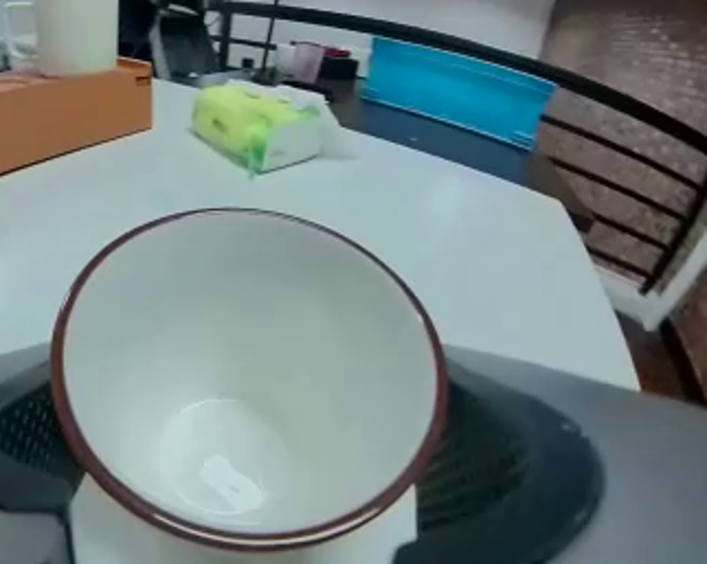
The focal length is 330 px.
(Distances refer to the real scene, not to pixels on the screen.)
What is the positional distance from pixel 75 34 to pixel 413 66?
2.183 feet

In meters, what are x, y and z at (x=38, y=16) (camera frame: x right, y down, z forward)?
(-0.277, -0.232, 0.144)

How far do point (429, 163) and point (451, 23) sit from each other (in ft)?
17.68

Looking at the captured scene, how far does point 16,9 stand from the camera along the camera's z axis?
137 millimetres

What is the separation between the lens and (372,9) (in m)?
4.14

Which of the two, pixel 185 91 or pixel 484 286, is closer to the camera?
pixel 484 286

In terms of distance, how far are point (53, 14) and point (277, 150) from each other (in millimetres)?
261

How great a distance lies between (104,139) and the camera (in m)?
0.26

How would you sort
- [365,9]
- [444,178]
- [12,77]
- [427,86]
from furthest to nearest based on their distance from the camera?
[365,9]
[427,86]
[444,178]
[12,77]

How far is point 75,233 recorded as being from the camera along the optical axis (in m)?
0.17

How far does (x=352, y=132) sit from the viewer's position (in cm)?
47.1

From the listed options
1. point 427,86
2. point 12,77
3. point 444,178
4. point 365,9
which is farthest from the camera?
point 365,9

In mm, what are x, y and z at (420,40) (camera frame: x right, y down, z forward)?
(390, -1088, 1349)

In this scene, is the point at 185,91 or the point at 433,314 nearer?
the point at 433,314

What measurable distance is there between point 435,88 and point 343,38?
152.37 inches

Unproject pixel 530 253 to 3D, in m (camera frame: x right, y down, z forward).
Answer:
(0.170, -0.020, 0.328)

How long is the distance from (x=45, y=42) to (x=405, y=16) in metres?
5.59

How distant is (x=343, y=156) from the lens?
1.268 feet

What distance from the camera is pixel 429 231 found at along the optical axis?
0.31m

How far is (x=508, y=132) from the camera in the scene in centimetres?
67.4

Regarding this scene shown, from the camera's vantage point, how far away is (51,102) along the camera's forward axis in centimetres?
18.1

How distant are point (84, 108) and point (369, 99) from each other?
637 millimetres

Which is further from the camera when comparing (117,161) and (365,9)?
(365,9)
